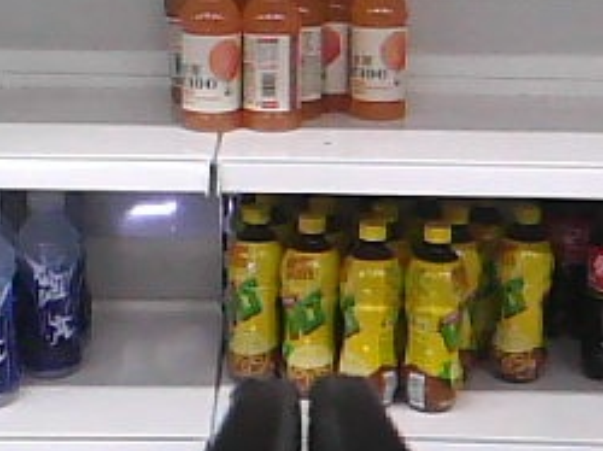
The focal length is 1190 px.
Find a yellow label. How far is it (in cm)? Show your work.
Location: (524, 259)
Opposite edges: (521, 349), (528, 243)
Size in the image = √((528 - 521)² + (349 - 243)²) = 106 px
Real size ≈ 10.6 cm
Distance = focal length × real size / size in the image = 1190 × 10.6 / 106 = 119.0 cm
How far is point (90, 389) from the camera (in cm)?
133.2
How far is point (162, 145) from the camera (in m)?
1.195
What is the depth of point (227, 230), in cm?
139.7
